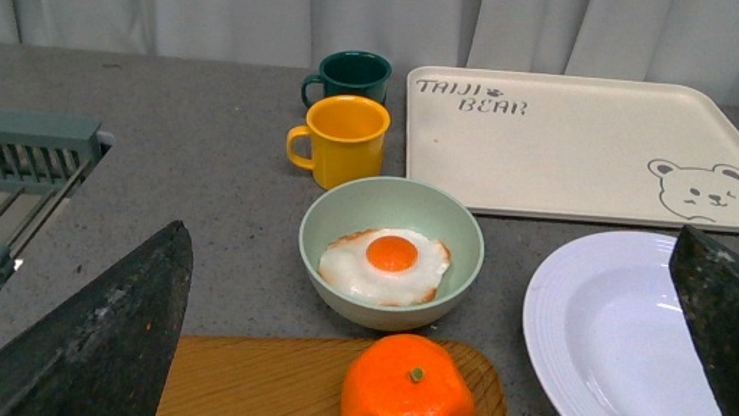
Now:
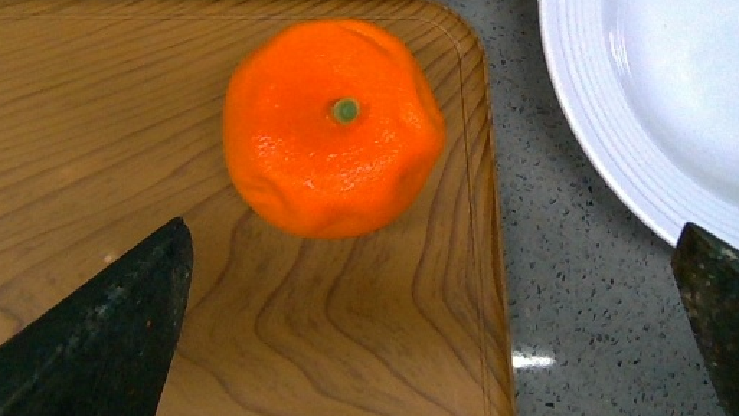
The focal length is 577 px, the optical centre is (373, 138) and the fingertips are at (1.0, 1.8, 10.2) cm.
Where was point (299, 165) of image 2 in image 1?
[391, 406]
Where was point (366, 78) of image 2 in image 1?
[426, 359]
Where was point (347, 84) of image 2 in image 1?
[416, 362]
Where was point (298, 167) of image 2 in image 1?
[391, 407]
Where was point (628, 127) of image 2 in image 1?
out of view
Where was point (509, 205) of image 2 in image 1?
out of view
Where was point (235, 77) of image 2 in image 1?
[351, 365]
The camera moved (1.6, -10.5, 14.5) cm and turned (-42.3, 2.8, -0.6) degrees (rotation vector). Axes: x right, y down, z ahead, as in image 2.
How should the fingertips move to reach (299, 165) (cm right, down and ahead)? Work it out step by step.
Same point in image 1: (391, 406)
Lens distortion: small
With the camera's turn undone = (391, 406) rotated by (42.3, -2.8, 0.6) degrees = (361, -43)
Parallax in y = -43 - 165 = -208 px
Pixels from centre = -43 - 138 = -181 px
Depth = (focal length * move down - pixels from centre * move ahead) / parallax = (577 * (-10.5) - (-181) * 14.5) / (-208) = (-6058.5 - (-2624.5)) / (-208) = -3434 / (-208) = 16.5 cm
Right of the camera = (x - centre x) * depth / focal length = (299 - 373) * 16.5 / 577 = -2.1 cm
Down from the camera = (y - centre y) * depth / focal length = (165 - 138) * 16.5 / 577 = 0.8 cm
Offset = (right, down, depth) - fingertips = (-2.1, 0.8, 16.5) - (1.0, 1.8, 10.2) = (-3.1, -1.0, 6.3) cm
If I closed now, would that point be between the fingertips? no
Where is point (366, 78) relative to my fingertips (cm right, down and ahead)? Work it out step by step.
Same point in image 1: (426, 359)
Lens distortion: small
With the camera's turn undone = (426, 359) rotated by (42.3, -2.8, 0.6) degrees = (396, -87)
Parallax in y = -87 - 78 = -165 px
Pixels from centre = -87 - 138 = -225 px
Depth = (focal length * move down - pixels from centre * move ahead) / parallax = (577 * (-10.5) - (-225) * 14.5) / (-165) = (-6058.5 - (-3262.5)) / (-165) = -2796 / (-165) = 16.9 cm
Right of the camera = (x - centre x) * depth / focal length = (366 - 373) * 16.9 / 577 = -0.2 cm
Down from the camera = (y - centre y) * depth / focal length = (78 - 138) * 16.9 / 577 = -1.8 cm
Offset = (right, down, depth) - fingertips = (-0.2, -1.8, 16.9) - (1.0, 1.8, 10.2) = (-1.2, -3.6, 6.7) cm
If I closed now, would that point be between the fingertips? no
